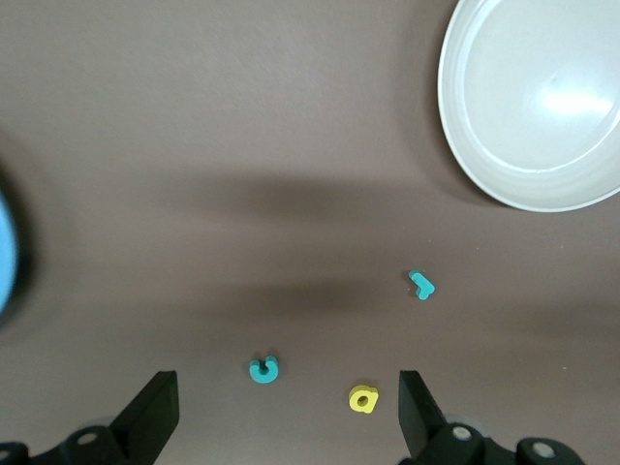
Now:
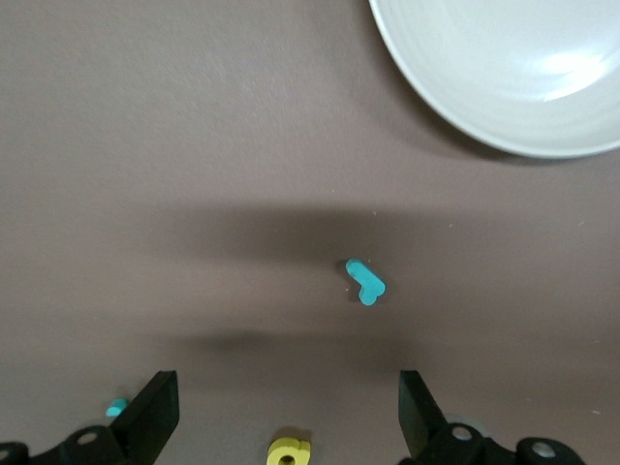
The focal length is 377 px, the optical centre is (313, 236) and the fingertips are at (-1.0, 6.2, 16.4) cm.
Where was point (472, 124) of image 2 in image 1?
[485, 183]
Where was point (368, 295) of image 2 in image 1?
[423, 293]
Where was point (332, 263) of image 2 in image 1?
[400, 272]
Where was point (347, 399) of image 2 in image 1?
[403, 360]
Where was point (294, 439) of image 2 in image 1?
[367, 386]
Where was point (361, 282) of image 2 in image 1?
[419, 284]
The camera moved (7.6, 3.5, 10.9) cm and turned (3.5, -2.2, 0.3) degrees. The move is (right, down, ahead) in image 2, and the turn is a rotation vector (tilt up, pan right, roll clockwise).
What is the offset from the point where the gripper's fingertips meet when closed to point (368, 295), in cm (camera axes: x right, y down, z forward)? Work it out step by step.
In image 1: (423, 293)
Lens distortion: small
Without the rotation = (423, 293) rotated by (-3.5, 2.2, -0.3) degrees = (441, 317)
Disparity in x = 441 − 368 = 73 px
Pixels from centre = 441 − 313 = 128 px
Depth = (focal length × move right − pixels from centre × move ahead) / disparity = (377 × 7.6 − 128 × 10.9) / 73 = (2865.2 − 1395.2) / 73 = 1470 / 73 = 20.1 cm
Right of the camera = (x − centre x) × depth / focal length = (368 − 313) × 20.1 / 377 = 2.9 cm
Down from the camera = (y − centre y) × depth / focal length = (295 − 236) × 20.1 / 377 = 3.1 cm
Offset = (right, down, depth) − fingertips = (2.9, 3.1, 20.1) − (-1.0, 6.2, 16.4) = (3.9, -3.1, 3.7) cm
If I closed now, would that point be between the fingertips? no
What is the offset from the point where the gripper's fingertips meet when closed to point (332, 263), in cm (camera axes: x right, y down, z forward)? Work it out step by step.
In image 1: (400, 272)
Lens distortion: small
Without the rotation = (400, 272) rotated by (-3.5, 2.2, -0.3) degrees = (416, 295)
Disparity in x = 416 − 332 = 84 px
Pixels from centre = 416 − 313 = 103 px
Depth = (focal length × move right − pixels from centre × move ahead) / disparity = (377 × 7.6 − 103 × 10.9) / 84 = (2865.2 − 1122.7) / 84 = 1742.5 / 84 = 20.7 cm
Right of the camera = (x − centre x) × depth / focal length = (332 − 313) × 20.7 / 377 = 1.0 cm
Down from the camera = (y − centre y) × depth / focal length = (263 − 236) × 20.7 / 377 = 1.5 cm
Offset = (right, down, depth) − fingertips = (1.0, 1.5, 20.7) − (-1.0, 6.2, 16.4) = (2.0, -4.7, 4.3) cm
If I closed now, would that point be between the fingertips? no
